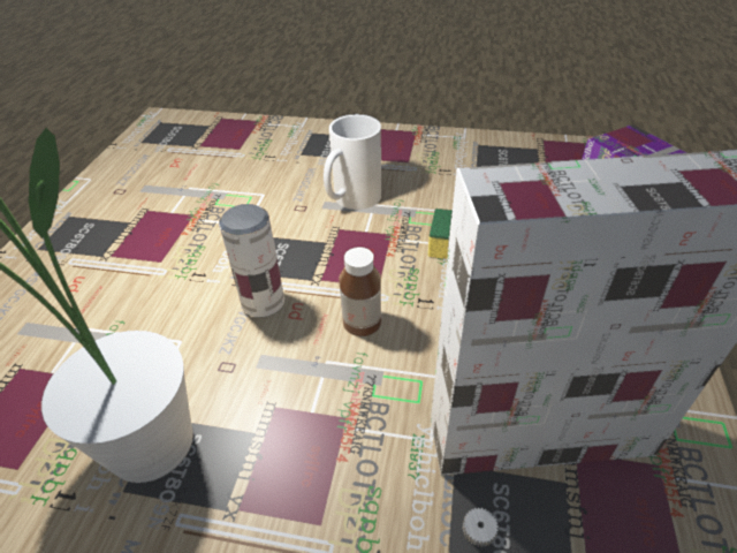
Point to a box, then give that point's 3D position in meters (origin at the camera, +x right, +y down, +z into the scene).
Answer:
(583,308), at (0.138, 0.020, 0.342)

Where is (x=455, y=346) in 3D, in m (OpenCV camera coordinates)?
(0.061, 0.049, 0.375)

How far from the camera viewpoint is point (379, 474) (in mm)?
491

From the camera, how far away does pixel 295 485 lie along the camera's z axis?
1.590 feet

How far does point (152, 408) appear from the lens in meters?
0.429

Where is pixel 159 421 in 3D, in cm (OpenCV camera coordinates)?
(-17.0, 11.8, 43.2)

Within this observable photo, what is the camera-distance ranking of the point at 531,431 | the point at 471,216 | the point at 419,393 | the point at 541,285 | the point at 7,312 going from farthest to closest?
1. the point at 7,312
2. the point at 419,393
3. the point at 531,431
4. the point at 541,285
5. the point at 471,216

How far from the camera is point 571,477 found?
48.4 centimetres

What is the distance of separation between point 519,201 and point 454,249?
0.065 m

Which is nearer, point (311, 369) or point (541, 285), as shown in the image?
point (541, 285)

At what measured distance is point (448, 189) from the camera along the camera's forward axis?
0.820 m

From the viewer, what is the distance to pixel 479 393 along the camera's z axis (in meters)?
0.400

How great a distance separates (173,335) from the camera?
618 millimetres

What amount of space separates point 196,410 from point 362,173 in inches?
15.17

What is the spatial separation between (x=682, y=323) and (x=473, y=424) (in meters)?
0.170

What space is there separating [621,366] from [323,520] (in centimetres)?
27.8

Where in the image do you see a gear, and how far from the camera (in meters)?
(477,532), 0.442 meters

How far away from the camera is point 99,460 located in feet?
1.455

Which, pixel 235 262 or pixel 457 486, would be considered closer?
pixel 457 486

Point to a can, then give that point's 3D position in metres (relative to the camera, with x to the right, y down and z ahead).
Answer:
(252, 259), at (-0.124, -0.018, 0.568)

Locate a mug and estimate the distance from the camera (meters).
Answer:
(355, 161), 0.732 meters
